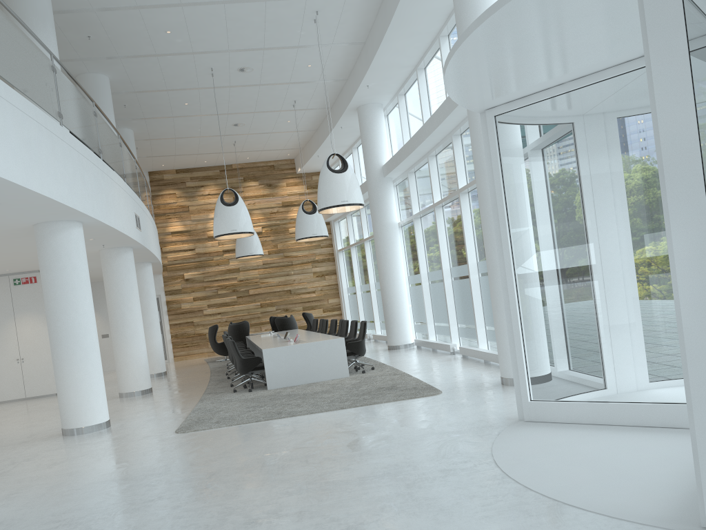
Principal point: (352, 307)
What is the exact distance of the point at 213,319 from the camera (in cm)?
2170

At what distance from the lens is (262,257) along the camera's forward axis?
869 inches

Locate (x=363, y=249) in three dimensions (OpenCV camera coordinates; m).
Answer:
(0.35, -1.89, 19.95)

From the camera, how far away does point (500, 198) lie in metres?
6.04

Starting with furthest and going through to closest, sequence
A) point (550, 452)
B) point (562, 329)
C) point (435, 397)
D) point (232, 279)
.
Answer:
point (232, 279) → point (435, 397) → point (562, 329) → point (550, 452)

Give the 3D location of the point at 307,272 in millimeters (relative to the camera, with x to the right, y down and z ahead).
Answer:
(-1650, -1258, 22342)

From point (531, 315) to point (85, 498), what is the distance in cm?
446

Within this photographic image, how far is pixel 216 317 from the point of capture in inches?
856

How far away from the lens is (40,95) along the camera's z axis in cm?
754

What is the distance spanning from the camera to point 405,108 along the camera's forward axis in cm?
1458

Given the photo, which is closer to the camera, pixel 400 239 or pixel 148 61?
pixel 148 61

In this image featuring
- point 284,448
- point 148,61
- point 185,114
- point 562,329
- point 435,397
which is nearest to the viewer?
point 562,329

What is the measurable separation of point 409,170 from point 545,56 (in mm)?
9719

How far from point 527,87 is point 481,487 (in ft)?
11.6

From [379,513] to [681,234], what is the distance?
251cm

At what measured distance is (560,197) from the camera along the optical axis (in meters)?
5.68

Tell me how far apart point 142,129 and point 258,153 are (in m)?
4.92

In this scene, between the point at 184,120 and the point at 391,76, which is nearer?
the point at 391,76

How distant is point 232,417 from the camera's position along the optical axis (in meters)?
8.48

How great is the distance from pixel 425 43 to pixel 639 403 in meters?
8.88

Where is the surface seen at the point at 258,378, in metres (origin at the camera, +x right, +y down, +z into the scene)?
(-1.84, 1.39, 11.97)

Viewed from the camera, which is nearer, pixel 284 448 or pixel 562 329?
pixel 562 329

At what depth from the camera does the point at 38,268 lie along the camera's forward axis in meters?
14.6
